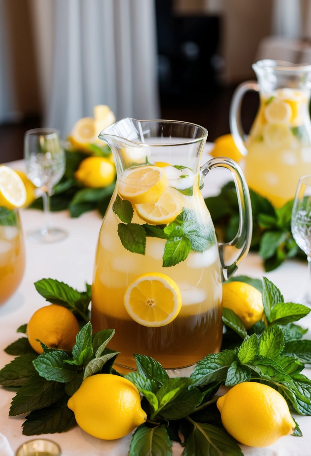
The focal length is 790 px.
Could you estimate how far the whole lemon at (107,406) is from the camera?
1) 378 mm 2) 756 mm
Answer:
2) 756 mm
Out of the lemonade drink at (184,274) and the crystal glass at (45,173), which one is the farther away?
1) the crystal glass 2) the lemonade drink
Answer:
1) the crystal glass
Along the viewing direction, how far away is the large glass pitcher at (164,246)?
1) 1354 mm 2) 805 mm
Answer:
2) 805 mm
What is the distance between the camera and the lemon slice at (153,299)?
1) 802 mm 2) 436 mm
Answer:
1) 802 mm
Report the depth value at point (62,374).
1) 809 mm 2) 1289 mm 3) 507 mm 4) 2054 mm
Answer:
1) 809 mm
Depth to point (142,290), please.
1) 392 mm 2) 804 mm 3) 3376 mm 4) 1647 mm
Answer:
2) 804 mm
